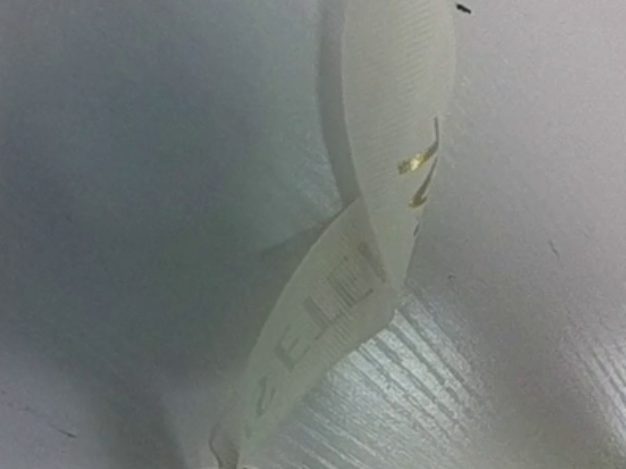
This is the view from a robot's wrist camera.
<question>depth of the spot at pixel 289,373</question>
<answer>11.0 cm from the camera.</answer>
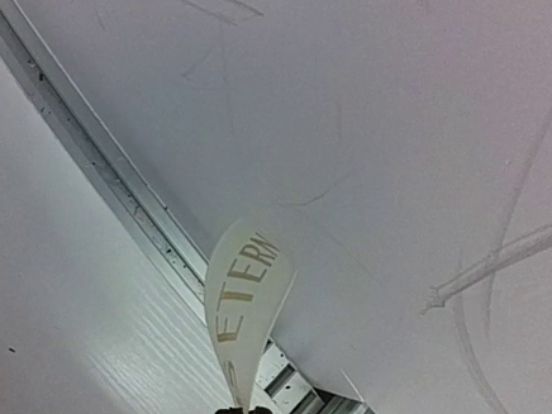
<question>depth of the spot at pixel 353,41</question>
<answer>10.4 cm from the camera.</answer>
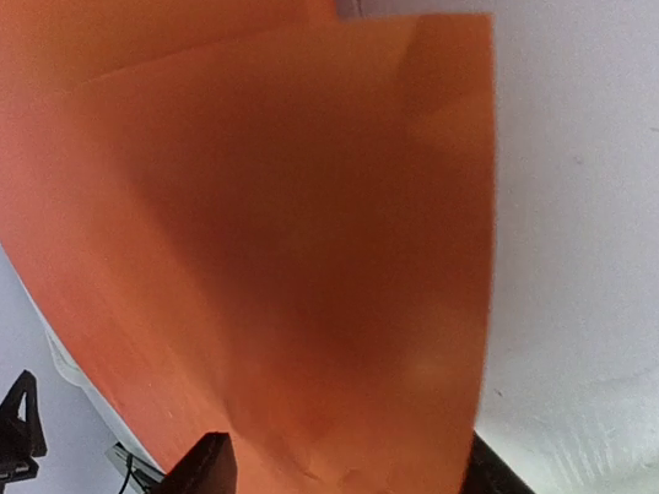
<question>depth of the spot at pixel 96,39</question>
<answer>9.5 cm from the camera.</answer>
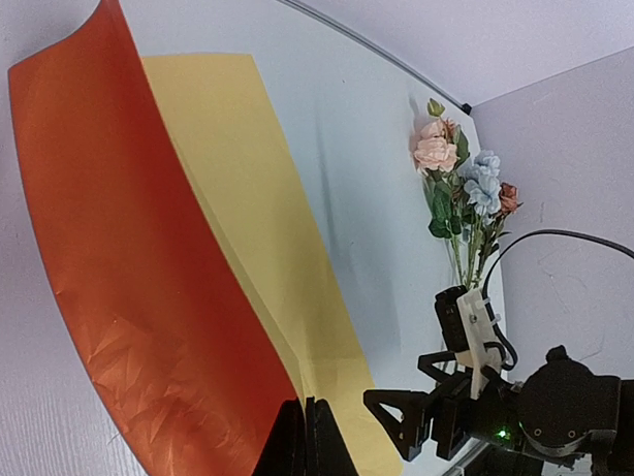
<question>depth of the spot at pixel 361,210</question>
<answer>42.4 cm from the camera.</answer>
